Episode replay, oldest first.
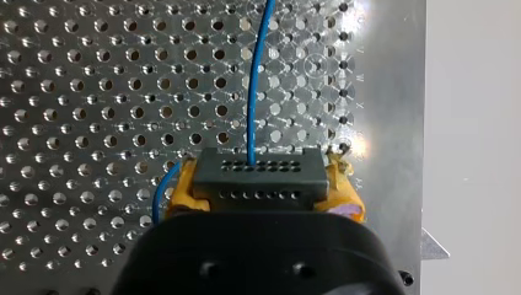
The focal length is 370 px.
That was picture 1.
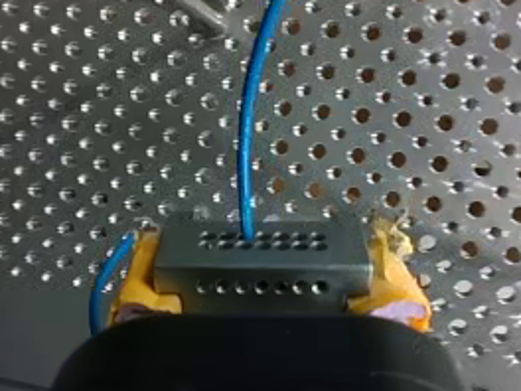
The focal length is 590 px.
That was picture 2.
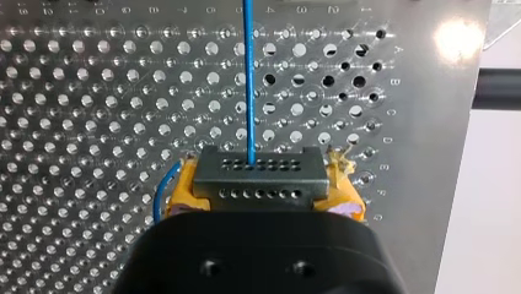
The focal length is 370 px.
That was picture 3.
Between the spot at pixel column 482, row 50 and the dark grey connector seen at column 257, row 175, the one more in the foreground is the dark grey connector seen at column 257, row 175.
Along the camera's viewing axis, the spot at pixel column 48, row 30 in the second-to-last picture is 34.9 cm out.
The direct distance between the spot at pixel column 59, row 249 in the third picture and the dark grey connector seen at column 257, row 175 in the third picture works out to 30.0 cm.
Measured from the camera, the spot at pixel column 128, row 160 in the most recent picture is 30.4 cm away.
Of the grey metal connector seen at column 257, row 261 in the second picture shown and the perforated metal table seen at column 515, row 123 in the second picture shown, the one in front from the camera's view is the grey metal connector.
